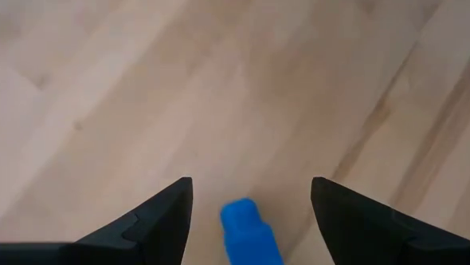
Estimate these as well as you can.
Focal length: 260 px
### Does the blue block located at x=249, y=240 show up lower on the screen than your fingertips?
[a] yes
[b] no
a

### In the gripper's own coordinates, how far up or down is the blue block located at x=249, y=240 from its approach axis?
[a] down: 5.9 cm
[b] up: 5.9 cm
a

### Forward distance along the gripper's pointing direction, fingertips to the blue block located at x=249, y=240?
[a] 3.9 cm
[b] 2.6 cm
a

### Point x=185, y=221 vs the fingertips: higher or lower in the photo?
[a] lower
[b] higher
a

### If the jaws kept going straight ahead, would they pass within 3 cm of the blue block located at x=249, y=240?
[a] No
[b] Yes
a

